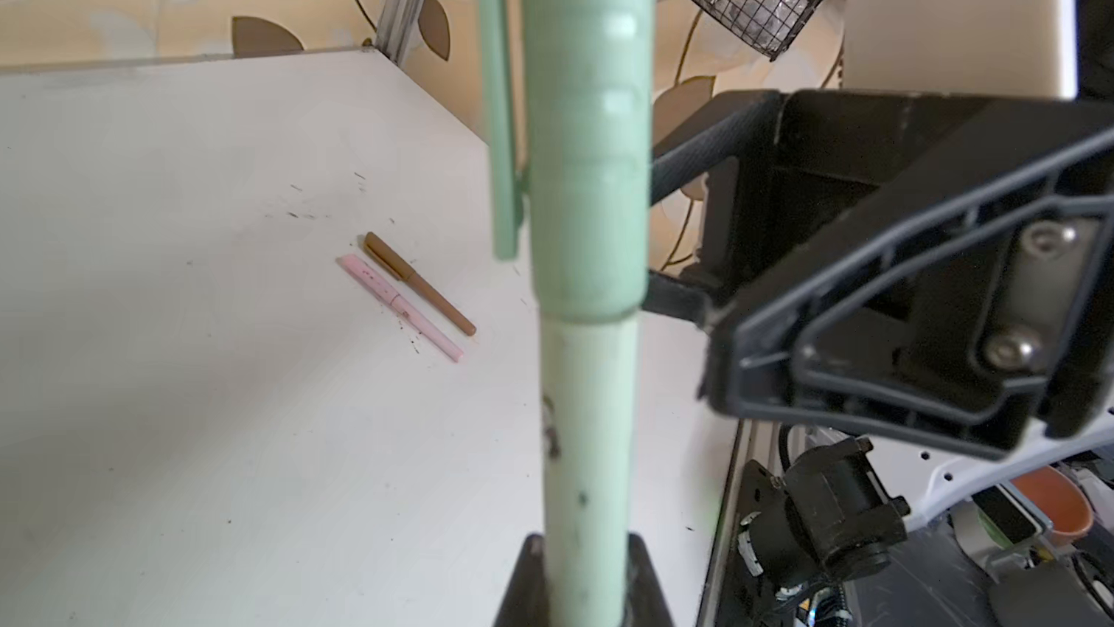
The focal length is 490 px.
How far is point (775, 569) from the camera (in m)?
0.435
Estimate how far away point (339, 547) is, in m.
0.310
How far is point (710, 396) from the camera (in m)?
0.073
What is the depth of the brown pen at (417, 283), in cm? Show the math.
True span ≈ 13.5 cm
Opposite edges: (364, 238), (474, 332)
Apparent span = √((474 - 364)² + (332 - 238)²) = 145 px
Depth = focal length · true span / apparent span = 490 · 13.5 / 145 = 45.6 cm
